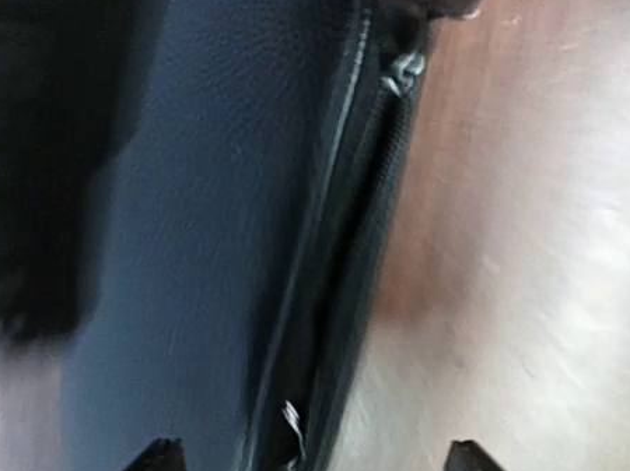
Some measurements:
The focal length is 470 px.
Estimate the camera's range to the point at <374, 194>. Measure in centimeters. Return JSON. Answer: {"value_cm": 14.7}
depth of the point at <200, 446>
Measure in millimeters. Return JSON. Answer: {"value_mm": 178}
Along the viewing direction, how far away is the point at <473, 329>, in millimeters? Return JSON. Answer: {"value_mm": 143}
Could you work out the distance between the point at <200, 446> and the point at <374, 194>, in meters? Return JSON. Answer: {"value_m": 0.123}
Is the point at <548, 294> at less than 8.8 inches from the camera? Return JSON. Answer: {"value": true}
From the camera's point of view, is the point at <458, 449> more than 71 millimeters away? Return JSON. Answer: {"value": true}
